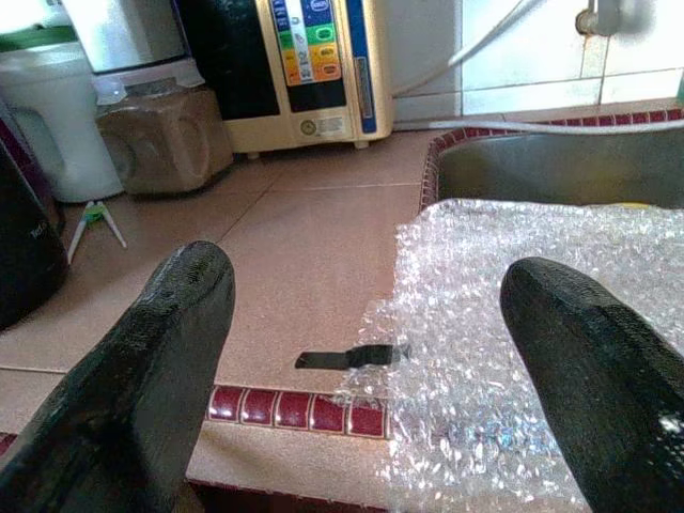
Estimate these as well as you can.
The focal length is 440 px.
range to the surface at x=467, y=366:
20.2 centimetres.
the surface at x=630, y=420 camera depth:
6.1 centimetres.
farther of the surface at x=376, y=271 and the surface at x=484, y=350:
The surface at x=376, y=271.
the surface at x=544, y=30 range from camera:
58.9 centimetres.
